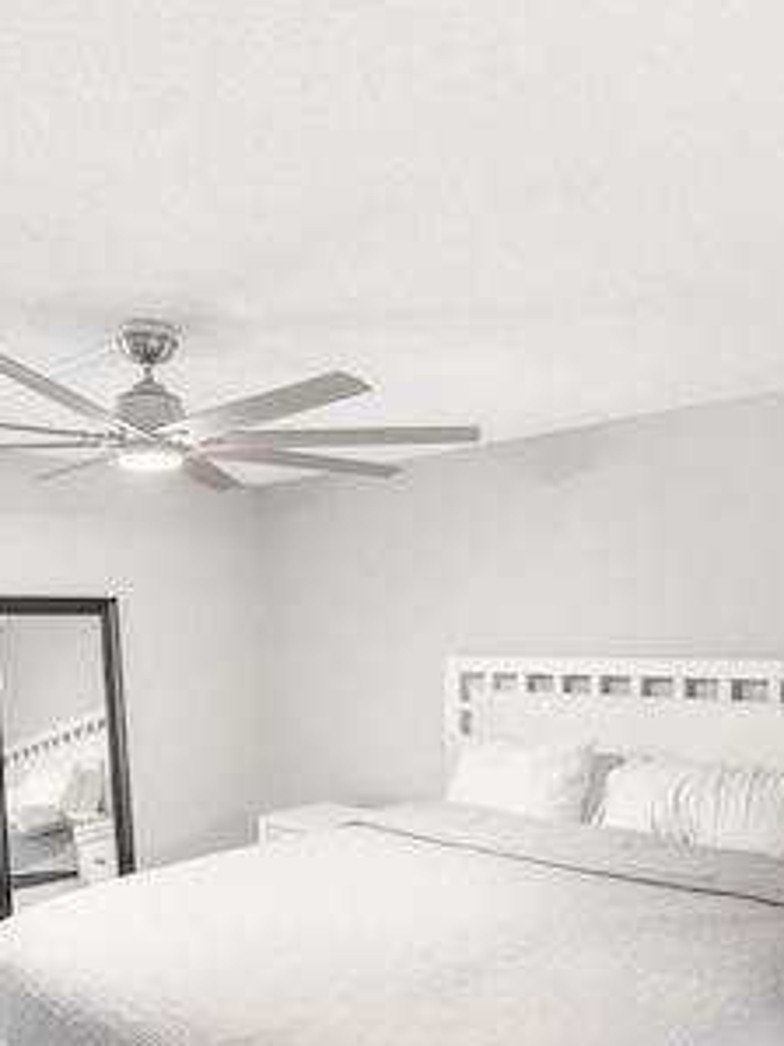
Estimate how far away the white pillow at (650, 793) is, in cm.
337.7
